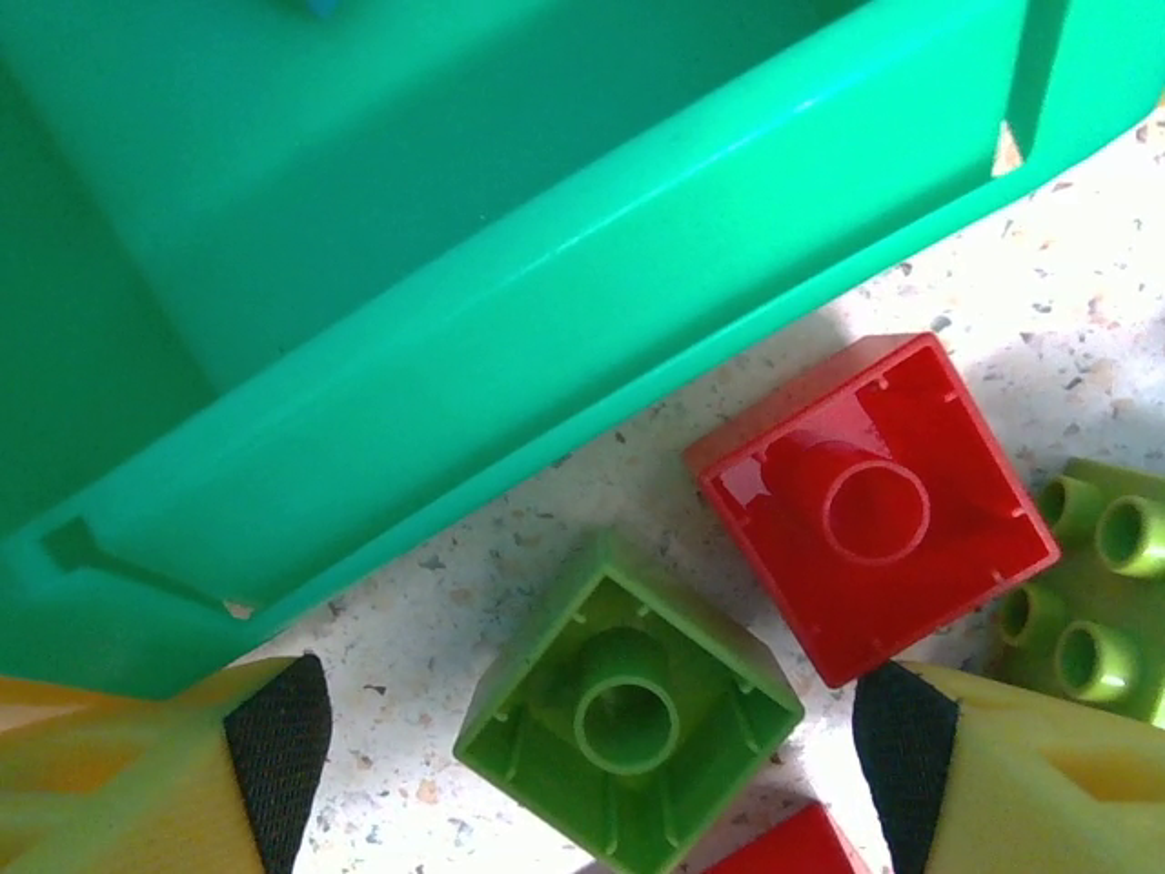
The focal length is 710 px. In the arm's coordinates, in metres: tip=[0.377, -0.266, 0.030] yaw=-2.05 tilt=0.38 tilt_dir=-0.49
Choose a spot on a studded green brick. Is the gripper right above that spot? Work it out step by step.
Studded green brick: at (1102, 603)
Where the gripper would land: (592, 696)
Error right in the picture ~ 0.064 m
Error up in the picture ~ 0.014 m
Picture right, in the arm's axes = (cos(yaw), sin(yaw)) = (cos(-2.05), sin(-2.05)) = (-0.461, -0.887)
Picture up, in the arm's axes = (-sin(yaw), cos(yaw)) = (0.887, -0.461)
Move = error right * picture right + error up * picture up = 0.064 * (-0.461, -0.887) + 0.014 * (0.887, -0.461) = (-0.017, -0.063) m
Goal = tip + move = (0.377, -0.266) + (-0.017, -0.063) = (0.360, -0.329) m
Distance to move = sqrt((-0.017)**2 + (-0.063)**2) = 0.065 m
Lined up (within 0.02 m)? 0.065 >= 0.02, so no
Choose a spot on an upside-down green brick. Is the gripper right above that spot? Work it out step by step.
Upside-down green brick: at (628, 707)
Where the gripper would land: (592, 696)
Error right in the picture ~ 0.006 m
Error up in the picture ~ -0.005 m
Picture right, in the arm's axes = (cos(yaw), sin(yaw)) = (cos(-2.05), sin(-2.05)) = (-0.461, -0.887)
Picture up, in the arm's axes = (-sin(yaw), cos(yaw)) = (0.887, -0.461)
Move = error right * picture right + error up * picture up = 0.006 * (-0.461, -0.887) + (-0.005) * (0.887, -0.461) = (-0.007, -0.003) m
Goal = tip + move = (0.377, -0.266) + (-0.007, -0.003) = (0.370, -0.269) m
Distance to move = sqrt((-0.007)**2 + (-0.003)**2) = 0.008 m
Lined up (within 0.02 m)? 0.008 < 0.02, so yes
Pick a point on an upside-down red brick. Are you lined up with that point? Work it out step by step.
Upside-down red brick: at (874, 508)
Where the gripper would land: (592, 696)
Error right in the picture ~ 0.036 m
Error up in the picture ~ 0.026 m
Picture right, in the arm's axes = (cos(yaw), sin(yaw)) = (cos(-2.05), sin(-2.05)) = (-0.461, -0.887)
Picture up, in the arm's axes = (-sin(yaw), cos(yaw)) = (0.887, -0.461)
Move = error right * picture right + error up * picture up = 0.036 * (-0.461, -0.887) + 0.026 * (0.887, -0.461) = (0.006, -0.044) m
Goal = tip + move = (0.377, -0.266) + (0.006, -0.044) = (0.383, -0.310) m
Distance to move = sqrt(0.006**2 + (-0.044)**2) = 0.044 m
Lined up (within 0.02 m)? 0.044 >= 0.02, so no
